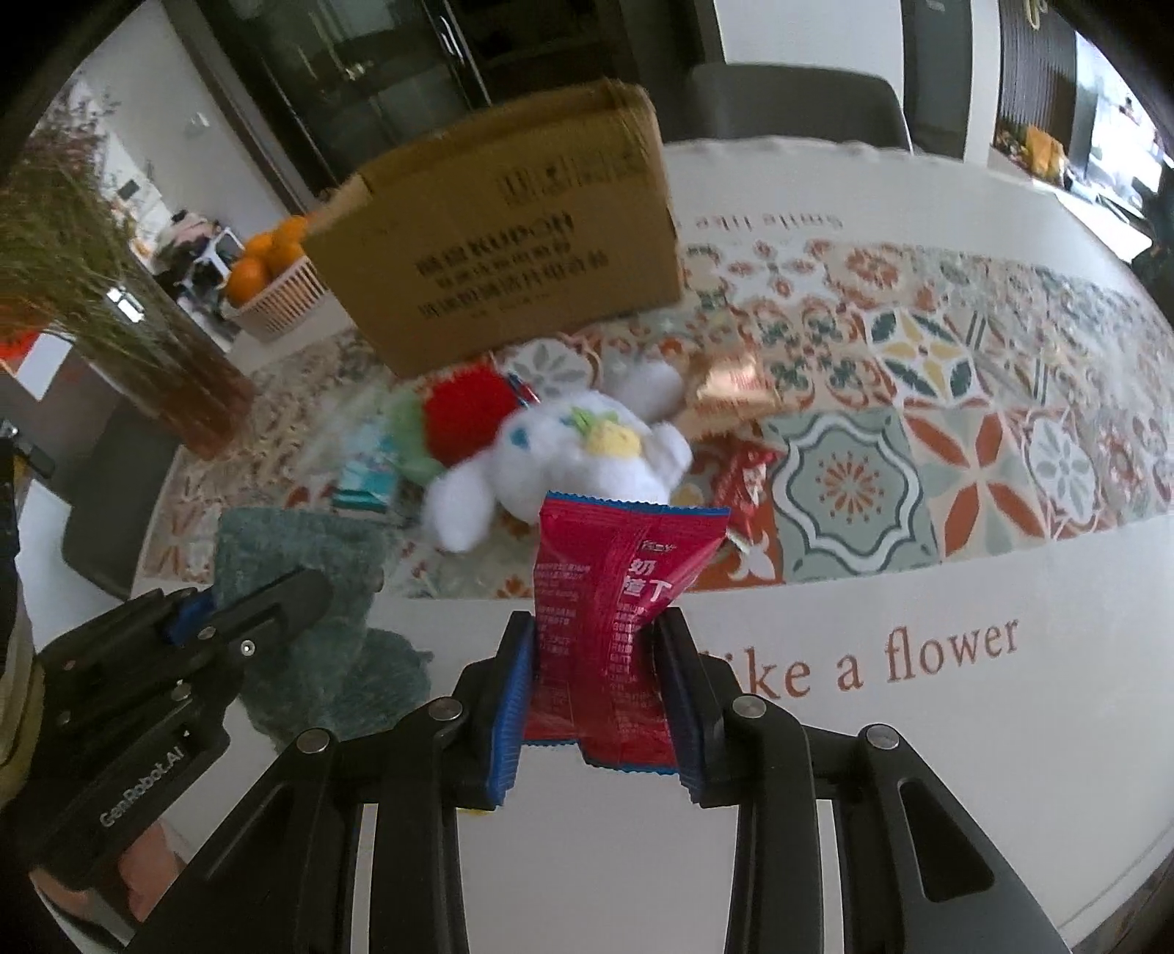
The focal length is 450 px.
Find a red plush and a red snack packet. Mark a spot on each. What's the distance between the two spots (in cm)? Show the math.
Red plush: at (467, 409), depth ≈ 22.7 cm
Red snack packet: at (609, 564), depth ≈ 11.2 cm
Gap in the image plane ≈ 9.6 cm
Depth gap = 22.7 - 11.2 = 11.5 cm
Straight-line distance = √(gap in the image plane² + depth gap²) = √(9.6² + 11.5²) = 15.0 cm
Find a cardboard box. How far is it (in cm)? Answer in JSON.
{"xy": [527, 220], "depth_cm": 23.0}
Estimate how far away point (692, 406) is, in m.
0.22
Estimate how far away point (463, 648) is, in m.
0.23
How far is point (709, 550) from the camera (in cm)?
11.2
